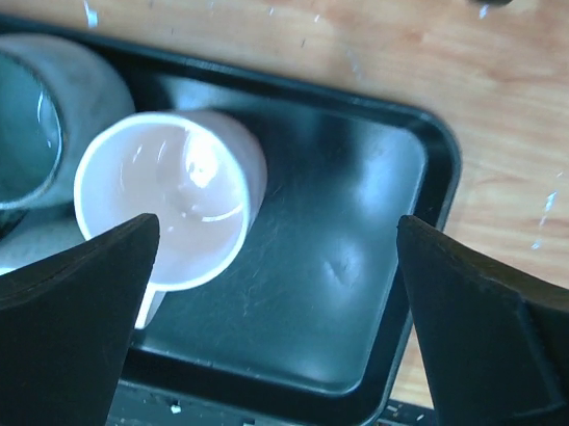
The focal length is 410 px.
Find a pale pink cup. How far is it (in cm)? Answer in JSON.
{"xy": [186, 166], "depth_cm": 27.7}
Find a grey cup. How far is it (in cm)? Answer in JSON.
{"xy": [16, 120], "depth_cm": 24.9}
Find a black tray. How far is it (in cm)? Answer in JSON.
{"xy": [294, 337], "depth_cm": 30.3}
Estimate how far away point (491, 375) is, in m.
0.080
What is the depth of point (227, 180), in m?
0.276
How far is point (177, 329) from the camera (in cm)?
30.8
